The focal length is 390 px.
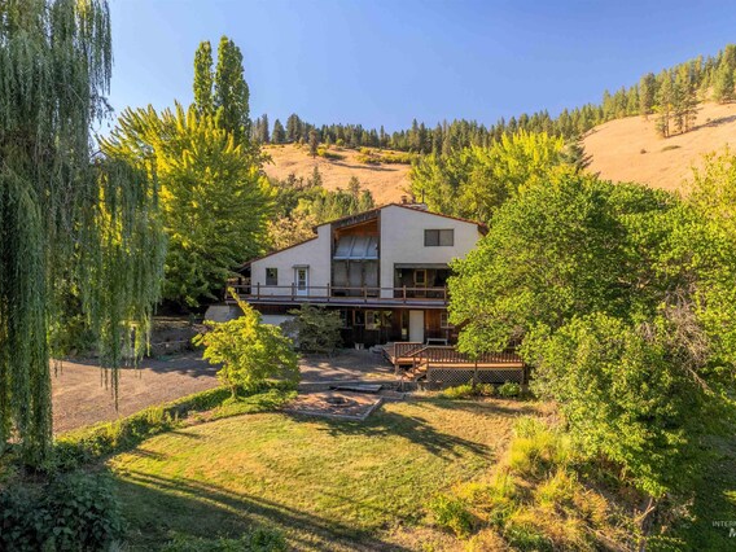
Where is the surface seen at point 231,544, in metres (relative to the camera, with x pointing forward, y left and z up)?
(6.74, 2.36, -4.64)

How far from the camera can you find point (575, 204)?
13.5m

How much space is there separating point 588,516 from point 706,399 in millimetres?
4033

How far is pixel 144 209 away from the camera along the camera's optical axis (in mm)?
7327

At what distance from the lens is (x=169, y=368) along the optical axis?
18.5 metres

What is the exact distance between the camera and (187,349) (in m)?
21.9

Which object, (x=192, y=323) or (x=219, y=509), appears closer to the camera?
(x=219, y=509)

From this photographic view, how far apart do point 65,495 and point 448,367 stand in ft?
45.1

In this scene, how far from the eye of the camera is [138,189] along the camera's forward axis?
714 centimetres

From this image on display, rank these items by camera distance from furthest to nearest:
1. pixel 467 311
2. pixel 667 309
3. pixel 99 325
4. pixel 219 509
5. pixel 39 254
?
pixel 467 311
pixel 667 309
pixel 219 509
pixel 99 325
pixel 39 254

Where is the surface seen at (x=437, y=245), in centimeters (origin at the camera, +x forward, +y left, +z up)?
(2382, -417, 183)

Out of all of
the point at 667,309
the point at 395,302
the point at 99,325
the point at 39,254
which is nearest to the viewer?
the point at 39,254

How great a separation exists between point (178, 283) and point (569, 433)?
22520 mm

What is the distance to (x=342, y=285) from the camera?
80.6 ft

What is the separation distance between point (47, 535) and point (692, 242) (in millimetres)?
15279

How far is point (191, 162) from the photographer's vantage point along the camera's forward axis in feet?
80.9

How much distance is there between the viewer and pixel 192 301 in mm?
24205

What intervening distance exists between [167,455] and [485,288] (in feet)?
38.5

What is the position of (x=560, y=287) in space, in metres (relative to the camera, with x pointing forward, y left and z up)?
(13.40, -6.48, -0.38)

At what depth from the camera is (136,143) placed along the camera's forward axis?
20416mm

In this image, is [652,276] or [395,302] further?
[395,302]

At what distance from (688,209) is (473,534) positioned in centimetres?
1186
